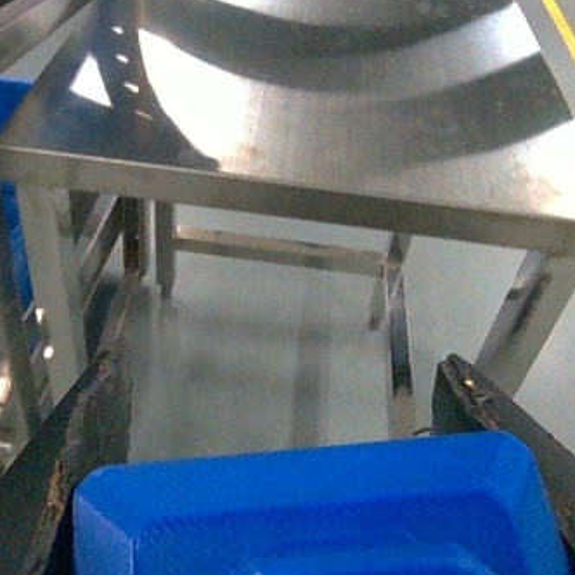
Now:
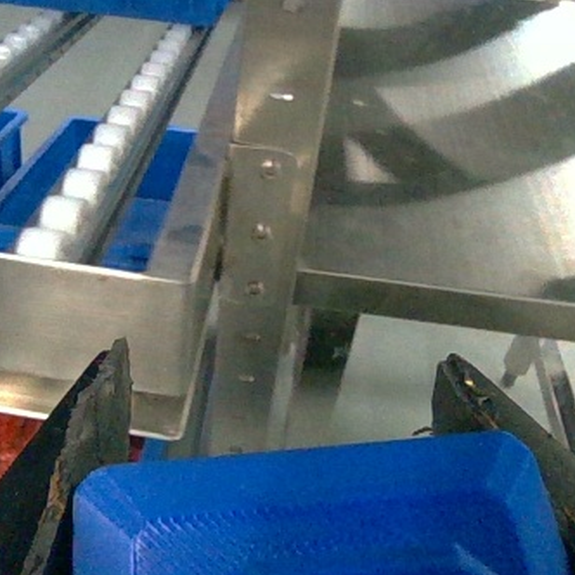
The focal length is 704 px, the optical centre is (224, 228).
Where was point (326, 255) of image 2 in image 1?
[19, 135]
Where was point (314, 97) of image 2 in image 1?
out of view
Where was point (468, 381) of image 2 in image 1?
on the gripper
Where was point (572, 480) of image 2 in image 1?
on the gripper
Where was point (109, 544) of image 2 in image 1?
on the gripper
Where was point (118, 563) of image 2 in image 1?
on the gripper
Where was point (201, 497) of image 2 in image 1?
on the gripper
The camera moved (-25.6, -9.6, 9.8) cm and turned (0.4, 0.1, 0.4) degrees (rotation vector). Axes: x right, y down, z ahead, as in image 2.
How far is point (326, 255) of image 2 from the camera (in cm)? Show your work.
In image 1: (19, 135)
Lens distortion: small
With the camera's turn undone = (19, 135) rotated by (-0.4, -0.1, -0.4) degrees = (17, 141)
Disparity in x = 17 - 326 = -309 px
Pixels from centre = 17 - 224 = -207 px
Depth = (focal length * move right - pixels from centre * move ahead) / disparity = (704 * (-25.6) - (-207) * 9.8) / (-309) = (-18022.4 - (-2028.6)) / (-309) = -15993.8 / (-309) = 51.8 cm
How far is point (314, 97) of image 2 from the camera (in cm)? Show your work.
In image 1: out of view, so can't triangulate
Depth by eye: about 37.8 cm
